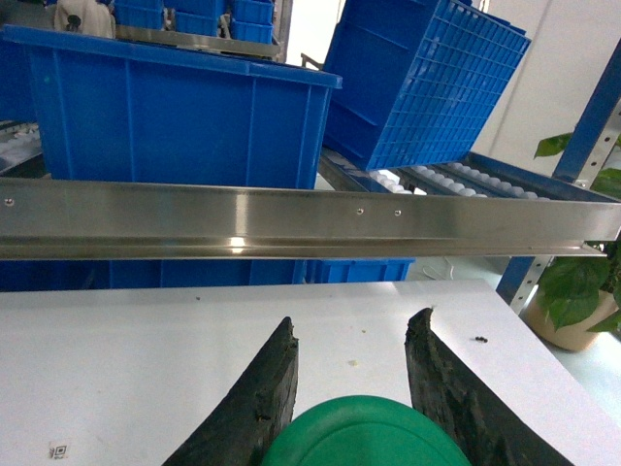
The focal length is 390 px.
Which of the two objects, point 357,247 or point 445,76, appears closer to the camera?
point 357,247

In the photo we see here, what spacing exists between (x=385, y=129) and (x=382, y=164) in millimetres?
89

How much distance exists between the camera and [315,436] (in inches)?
2.66

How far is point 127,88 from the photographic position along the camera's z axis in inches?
16.41

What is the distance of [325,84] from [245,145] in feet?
0.399

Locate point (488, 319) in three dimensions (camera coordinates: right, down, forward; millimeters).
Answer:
(278, 134, 619)

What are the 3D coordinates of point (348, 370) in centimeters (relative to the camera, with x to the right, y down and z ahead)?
(4.2, 16.9, 48.7)

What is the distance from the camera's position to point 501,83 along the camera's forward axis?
2.961 ft

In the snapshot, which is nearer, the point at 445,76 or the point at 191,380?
the point at 191,380

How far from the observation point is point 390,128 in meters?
0.731

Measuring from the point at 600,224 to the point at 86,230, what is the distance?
812 mm

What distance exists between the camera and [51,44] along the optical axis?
15.04 inches

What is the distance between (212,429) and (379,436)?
1.16 inches

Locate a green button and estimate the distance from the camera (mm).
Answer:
[365,431], 68 mm

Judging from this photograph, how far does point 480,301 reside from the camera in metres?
0.657

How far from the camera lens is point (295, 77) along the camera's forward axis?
44.9 centimetres

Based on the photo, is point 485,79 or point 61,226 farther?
point 485,79

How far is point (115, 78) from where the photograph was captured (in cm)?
41.1
